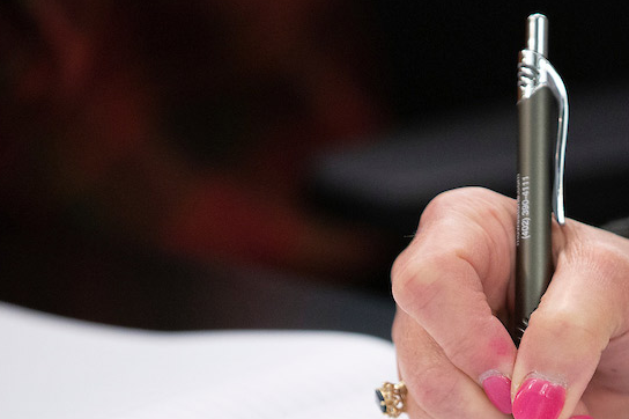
How far should the jaws open to grab the pen barrel? 1.0 centimeters.
Estimate how far the pen at [534, 210] lies from the pen barrel at [534, 203] in the physical scene. 0.2 centimeters.
Report the longest visible dimension of the pen clip. 4.8 centimeters.
